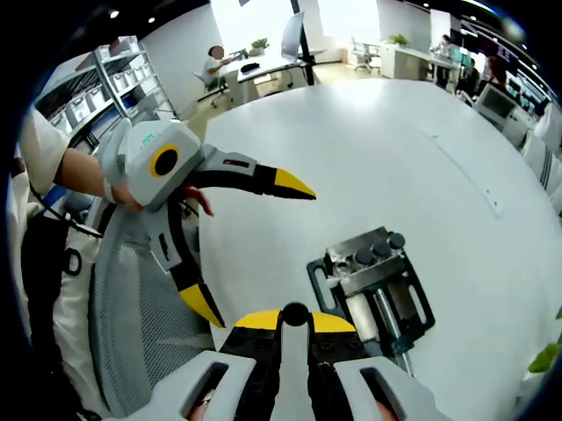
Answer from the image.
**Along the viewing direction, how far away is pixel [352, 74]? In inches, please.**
About 104.4 in from the camera.

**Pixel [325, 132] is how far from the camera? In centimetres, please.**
40.7 cm or so.

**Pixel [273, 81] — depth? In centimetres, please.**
It's about 294.3 cm away.

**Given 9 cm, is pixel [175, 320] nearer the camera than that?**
no

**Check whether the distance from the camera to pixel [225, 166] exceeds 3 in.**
yes

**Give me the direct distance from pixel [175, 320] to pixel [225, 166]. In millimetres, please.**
Roughly 255 mm.

